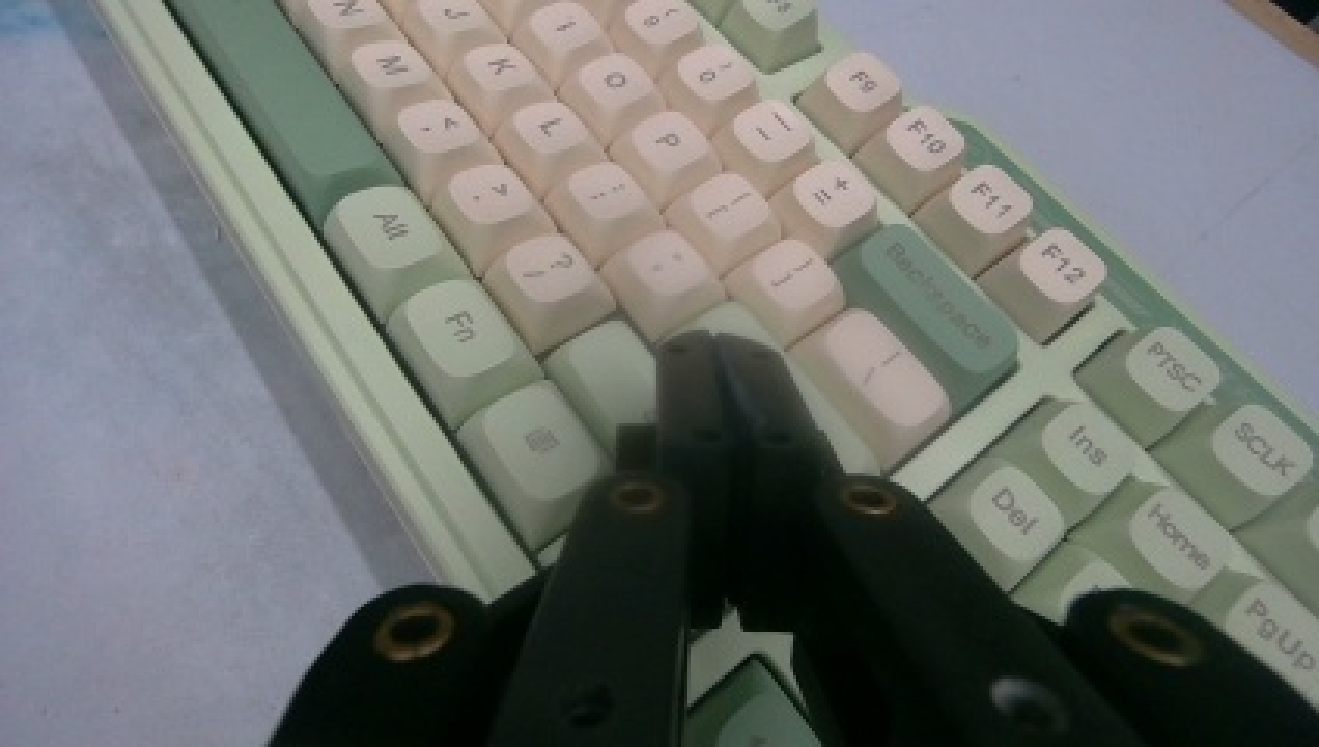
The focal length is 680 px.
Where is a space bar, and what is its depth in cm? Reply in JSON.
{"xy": [321, 150], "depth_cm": 12.1}
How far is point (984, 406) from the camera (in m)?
0.12
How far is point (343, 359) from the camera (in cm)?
11.1
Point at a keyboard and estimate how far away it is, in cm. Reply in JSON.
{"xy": [530, 185], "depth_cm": 13.0}
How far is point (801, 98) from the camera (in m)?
0.15
